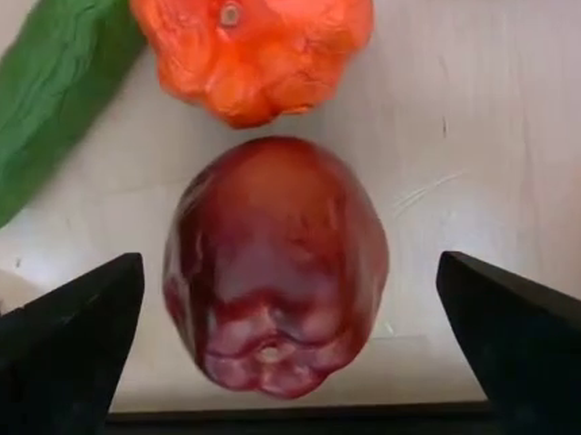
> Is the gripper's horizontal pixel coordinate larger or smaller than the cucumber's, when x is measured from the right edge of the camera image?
Smaller
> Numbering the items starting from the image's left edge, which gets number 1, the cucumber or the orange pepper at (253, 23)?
The cucumber
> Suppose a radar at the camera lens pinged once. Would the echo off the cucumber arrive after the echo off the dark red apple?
Yes
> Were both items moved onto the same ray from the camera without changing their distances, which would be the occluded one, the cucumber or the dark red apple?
The cucumber
